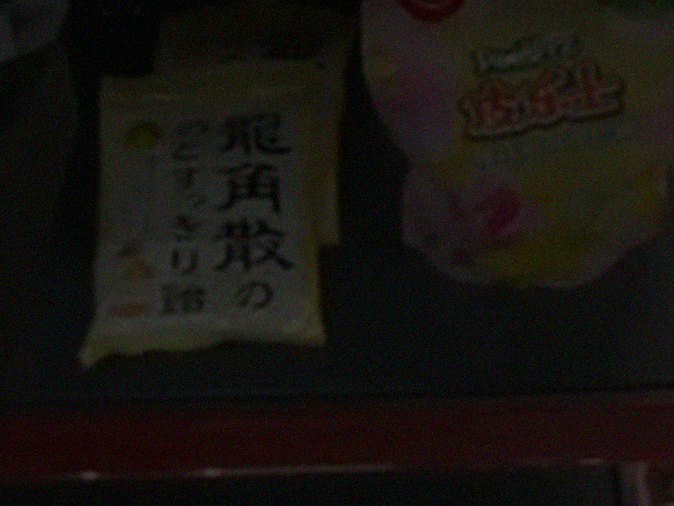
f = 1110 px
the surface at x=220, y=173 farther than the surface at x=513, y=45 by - 13 cm.
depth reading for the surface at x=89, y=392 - 61 cm.
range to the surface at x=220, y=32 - 73 cm.
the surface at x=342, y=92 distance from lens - 70 cm.
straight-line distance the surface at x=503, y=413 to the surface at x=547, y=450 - 3 cm.
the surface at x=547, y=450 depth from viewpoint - 60 cm.
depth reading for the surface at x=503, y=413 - 60 cm.
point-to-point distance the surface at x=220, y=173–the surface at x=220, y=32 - 13 cm.
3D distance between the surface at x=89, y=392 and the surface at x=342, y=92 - 24 cm.
